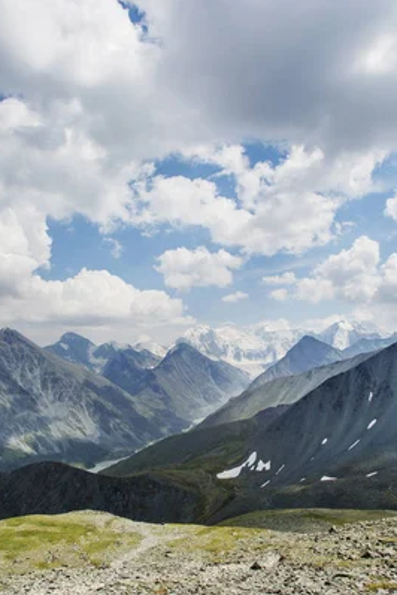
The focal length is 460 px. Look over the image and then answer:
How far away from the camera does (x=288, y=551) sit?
136 feet

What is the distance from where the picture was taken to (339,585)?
25344 millimetres

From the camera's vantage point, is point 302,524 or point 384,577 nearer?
point 384,577

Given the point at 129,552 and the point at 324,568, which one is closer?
the point at 324,568

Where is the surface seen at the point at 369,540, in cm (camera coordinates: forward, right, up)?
(4103, 1526, -2198)

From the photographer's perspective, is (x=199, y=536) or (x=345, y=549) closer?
(x=345, y=549)

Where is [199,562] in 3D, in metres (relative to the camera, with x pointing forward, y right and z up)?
(45.51, 0.05, -26.70)

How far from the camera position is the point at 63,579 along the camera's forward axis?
40.4 m

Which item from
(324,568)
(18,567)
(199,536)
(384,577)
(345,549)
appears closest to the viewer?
(384,577)

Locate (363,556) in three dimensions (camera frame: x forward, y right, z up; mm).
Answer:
(34056, 12221, -19463)

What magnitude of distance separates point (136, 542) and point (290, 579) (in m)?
51.7

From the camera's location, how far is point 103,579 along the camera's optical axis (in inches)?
1531

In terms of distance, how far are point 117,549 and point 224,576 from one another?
38661mm

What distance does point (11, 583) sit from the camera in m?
40.5

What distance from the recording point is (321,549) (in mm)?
39985

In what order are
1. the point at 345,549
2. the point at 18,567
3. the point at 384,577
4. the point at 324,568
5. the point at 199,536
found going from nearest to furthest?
the point at 384,577 < the point at 324,568 < the point at 345,549 < the point at 18,567 < the point at 199,536

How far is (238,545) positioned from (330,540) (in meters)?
15.5

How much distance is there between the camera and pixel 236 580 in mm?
31456

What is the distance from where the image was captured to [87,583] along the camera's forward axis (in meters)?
36.7

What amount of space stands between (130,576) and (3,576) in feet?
62.9

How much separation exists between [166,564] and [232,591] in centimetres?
2274

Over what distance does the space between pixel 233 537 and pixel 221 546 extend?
9.05 meters

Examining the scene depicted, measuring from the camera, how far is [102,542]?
2884 inches
